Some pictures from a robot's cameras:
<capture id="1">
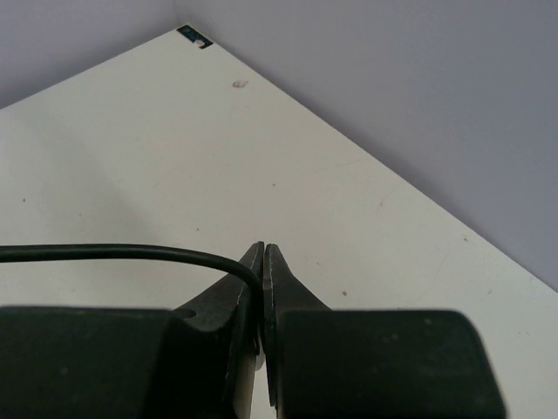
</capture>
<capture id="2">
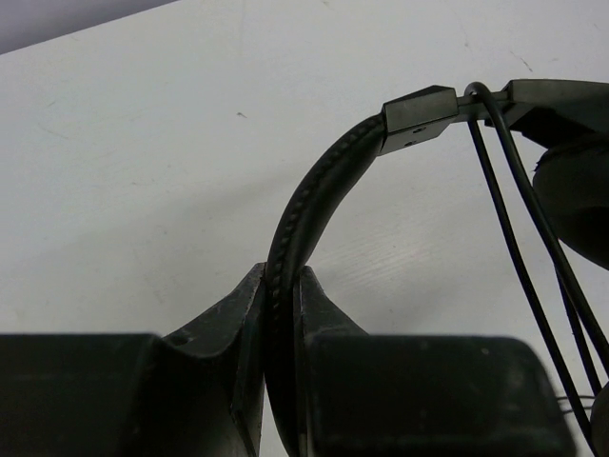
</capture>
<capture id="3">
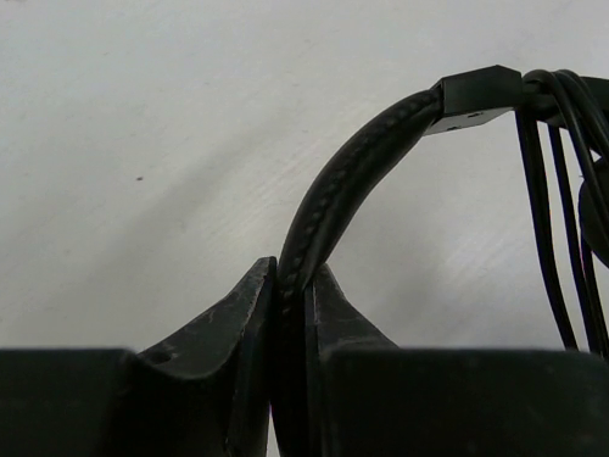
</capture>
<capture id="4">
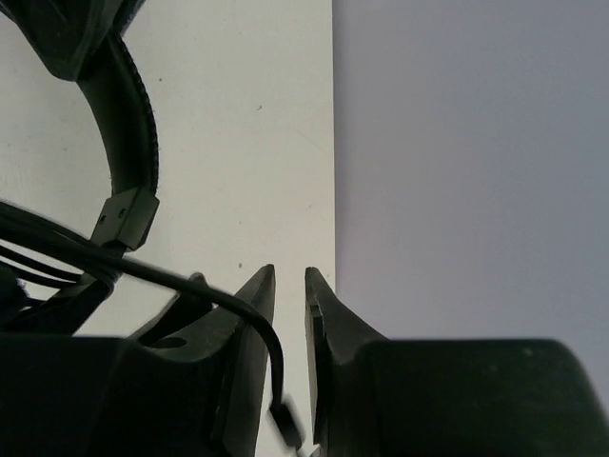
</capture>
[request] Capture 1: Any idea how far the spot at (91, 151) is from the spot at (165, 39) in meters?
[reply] 0.350
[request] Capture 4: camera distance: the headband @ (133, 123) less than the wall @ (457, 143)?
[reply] yep
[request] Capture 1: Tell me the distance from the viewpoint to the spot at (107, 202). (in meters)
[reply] 0.549
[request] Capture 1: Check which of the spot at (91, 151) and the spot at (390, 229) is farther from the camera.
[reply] spot at (91, 151)
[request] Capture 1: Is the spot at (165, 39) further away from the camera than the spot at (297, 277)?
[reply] yep
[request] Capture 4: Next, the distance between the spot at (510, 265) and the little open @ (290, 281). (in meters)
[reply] 0.309
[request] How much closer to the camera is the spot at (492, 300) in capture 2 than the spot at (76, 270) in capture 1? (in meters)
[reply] 0.154
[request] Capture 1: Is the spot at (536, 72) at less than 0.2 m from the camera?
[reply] nope
